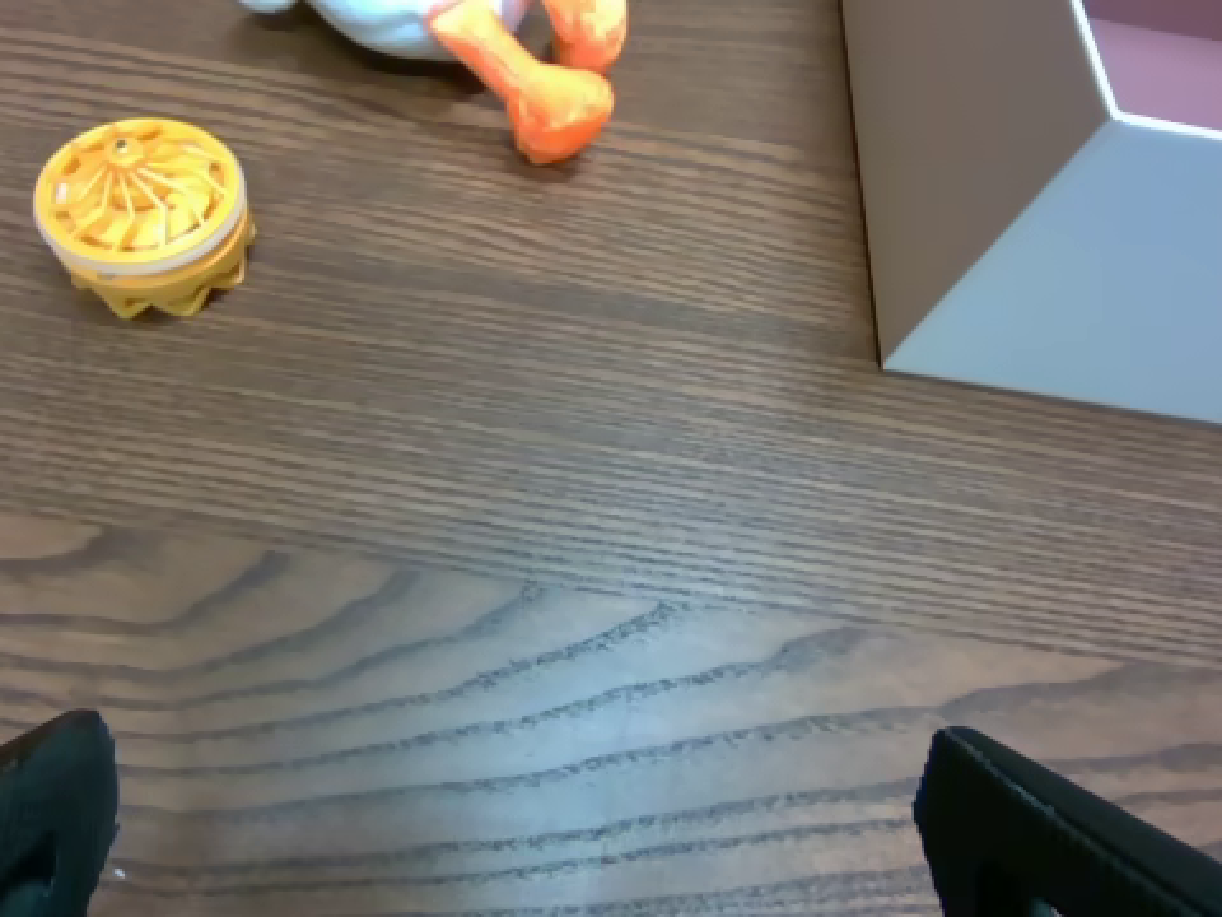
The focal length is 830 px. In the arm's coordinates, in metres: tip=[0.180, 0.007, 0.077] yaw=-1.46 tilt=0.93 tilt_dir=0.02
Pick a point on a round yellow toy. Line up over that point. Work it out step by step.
Round yellow toy: pixel (143, 217)
Spot straight below the gripper: (465, 809)
Offset right in the image ≈ -0.085 m
Offset up in the image ≈ 0.131 m
Image right, in the arm's axes = (cos(yaw), sin(yaw)) = (cos(-1.46), sin(-1.46)) = (0.111, -0.994)
Image up, in the arm's axes = (-sin(yaw), cos(yaw)) = (0.994, 0.111)
Move = offset right * image right + offset up * image up = -0.085 * (0.111, -0.994) + 0.131 * (0.994, 0.111) = (0.121, 0.099) m
Goal = tip + move = (0.180, 0.007) + (0.121, 0.099) = (0.301, 0.106) m
Length of the move = sqrt(0.121^2 + 0.099^2) = 0.156 m
Lined up already (within 0.02 m)? 0.156 >= 0.02, so no
